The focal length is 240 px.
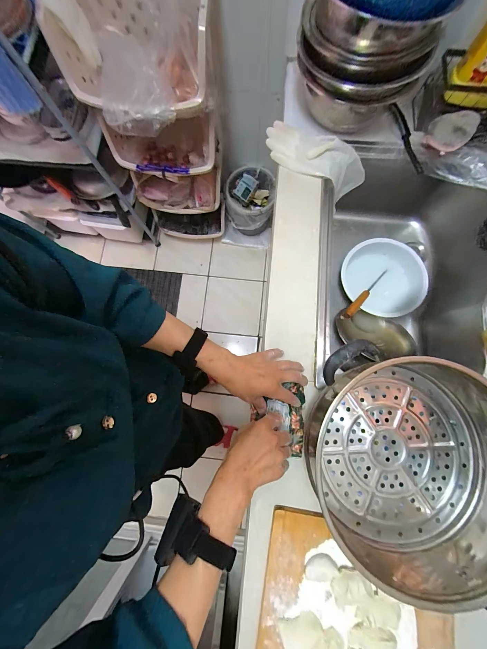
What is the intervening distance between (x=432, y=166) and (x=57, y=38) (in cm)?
101.8

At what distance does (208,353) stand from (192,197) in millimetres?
955

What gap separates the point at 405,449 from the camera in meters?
0.41

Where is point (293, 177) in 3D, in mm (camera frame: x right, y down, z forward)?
(118, -350, 578)

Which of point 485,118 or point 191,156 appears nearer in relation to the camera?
point 485,118

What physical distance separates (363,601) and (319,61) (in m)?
0.97

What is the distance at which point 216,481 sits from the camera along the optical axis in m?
0.32

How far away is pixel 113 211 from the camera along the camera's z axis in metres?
1.12

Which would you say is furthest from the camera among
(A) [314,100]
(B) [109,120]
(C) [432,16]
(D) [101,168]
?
(D) [101,168]

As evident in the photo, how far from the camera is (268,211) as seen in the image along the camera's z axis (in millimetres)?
1151

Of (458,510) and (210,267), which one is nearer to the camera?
(458,510)

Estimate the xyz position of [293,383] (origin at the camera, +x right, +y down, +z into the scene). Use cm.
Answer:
(9.0, 10.5, 43.2)

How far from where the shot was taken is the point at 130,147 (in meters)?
0.98

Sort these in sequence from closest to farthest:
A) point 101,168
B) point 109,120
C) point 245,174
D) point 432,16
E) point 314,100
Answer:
point 432,16
point 314,100
point 109,120
point 101,168
point 245,174

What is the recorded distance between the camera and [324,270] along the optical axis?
0.53 m

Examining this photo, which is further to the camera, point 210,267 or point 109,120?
point 210,267

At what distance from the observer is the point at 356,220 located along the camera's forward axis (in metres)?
0.76

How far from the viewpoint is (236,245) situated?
54.17 inches

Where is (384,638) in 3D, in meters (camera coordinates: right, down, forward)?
(0.219, 0.488, 0.376)

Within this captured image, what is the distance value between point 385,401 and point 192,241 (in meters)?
1.22

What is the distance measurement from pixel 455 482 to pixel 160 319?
21.40 inches

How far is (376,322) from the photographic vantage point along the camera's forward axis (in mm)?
668

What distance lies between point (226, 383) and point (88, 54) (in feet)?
3.21
